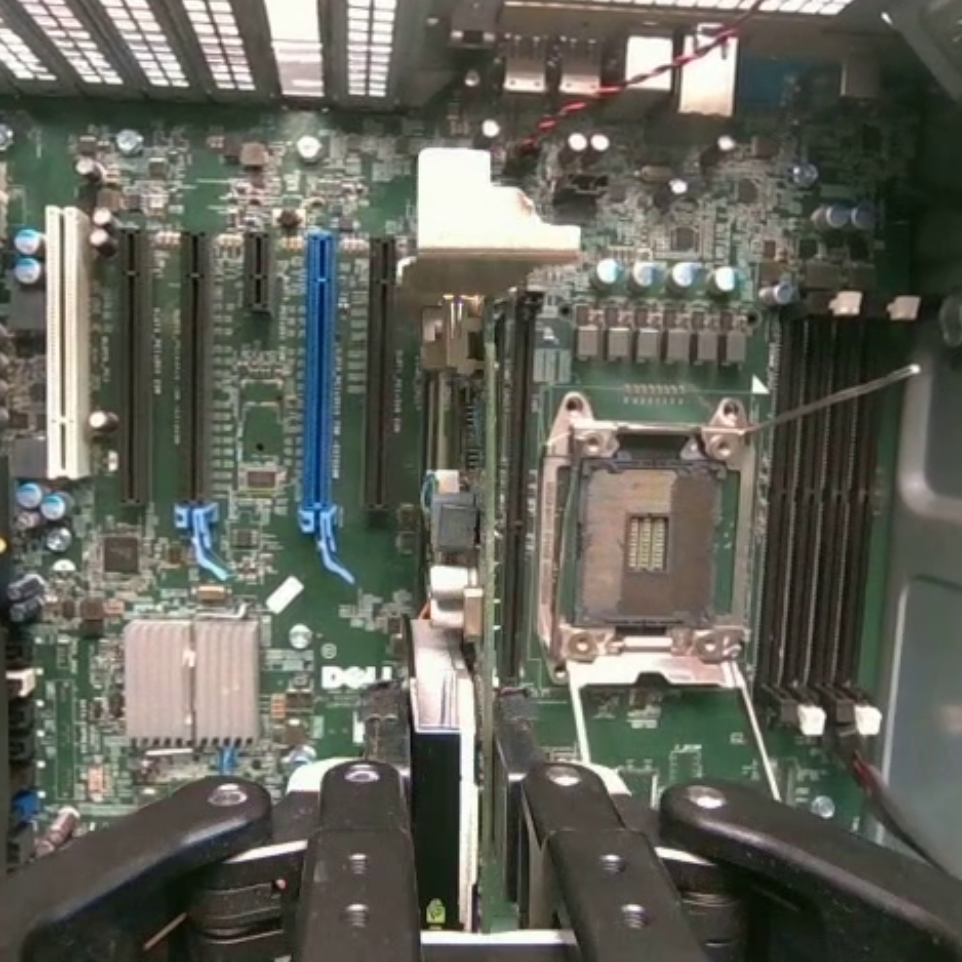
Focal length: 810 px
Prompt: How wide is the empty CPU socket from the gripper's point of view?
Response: roughly 1.9 inches

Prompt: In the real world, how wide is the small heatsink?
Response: roughly 1.7 inches

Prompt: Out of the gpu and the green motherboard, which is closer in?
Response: the gpu

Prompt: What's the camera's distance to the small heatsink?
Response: roughly 10.8 inches

